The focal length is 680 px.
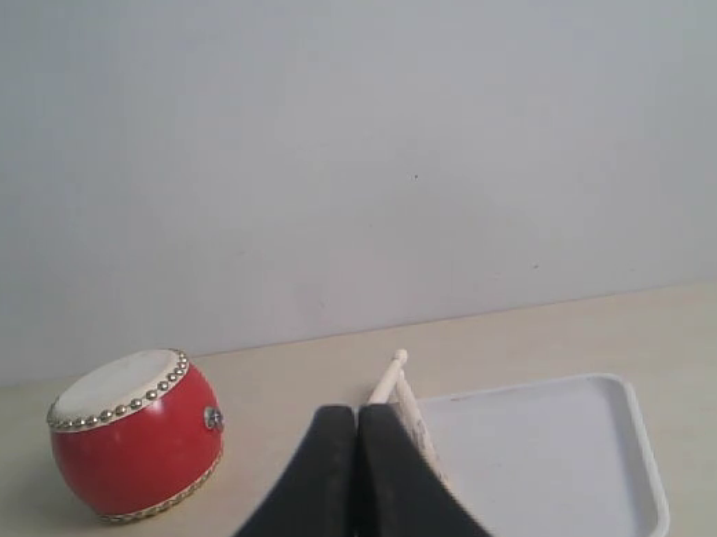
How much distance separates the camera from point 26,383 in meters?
1.008

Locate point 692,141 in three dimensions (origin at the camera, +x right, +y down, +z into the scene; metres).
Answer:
(0.290, -0.111, 0.599)

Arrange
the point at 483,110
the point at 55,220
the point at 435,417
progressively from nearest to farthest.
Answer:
the point at 435,417 → the point at 483,110 → the point at 55,220

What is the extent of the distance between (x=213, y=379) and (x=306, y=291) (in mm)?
153

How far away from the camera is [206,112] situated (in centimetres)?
72.2

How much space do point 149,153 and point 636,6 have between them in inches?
20.18

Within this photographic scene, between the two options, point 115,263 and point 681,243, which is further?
point 115,263

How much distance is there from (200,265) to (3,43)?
32.5 centimetres

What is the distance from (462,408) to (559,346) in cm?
11.9

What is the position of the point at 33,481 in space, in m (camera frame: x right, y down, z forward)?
(-0.336, 0.220, 0.705)

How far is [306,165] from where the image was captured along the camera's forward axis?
2.351ft

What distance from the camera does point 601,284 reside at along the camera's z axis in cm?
68.4

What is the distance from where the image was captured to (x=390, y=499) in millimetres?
85

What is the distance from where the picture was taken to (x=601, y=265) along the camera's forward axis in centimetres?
67.4

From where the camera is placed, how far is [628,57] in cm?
58.3

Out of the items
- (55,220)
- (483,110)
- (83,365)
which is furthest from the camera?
(83,365)

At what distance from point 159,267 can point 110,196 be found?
10.3 cm

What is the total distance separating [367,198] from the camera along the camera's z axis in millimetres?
714

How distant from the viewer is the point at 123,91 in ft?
2.429

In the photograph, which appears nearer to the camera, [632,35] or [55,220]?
[632,35]

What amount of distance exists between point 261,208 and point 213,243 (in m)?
0.084

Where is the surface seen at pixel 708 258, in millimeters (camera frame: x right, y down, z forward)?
(325, -10, 642)

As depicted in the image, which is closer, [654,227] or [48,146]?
[654,227]
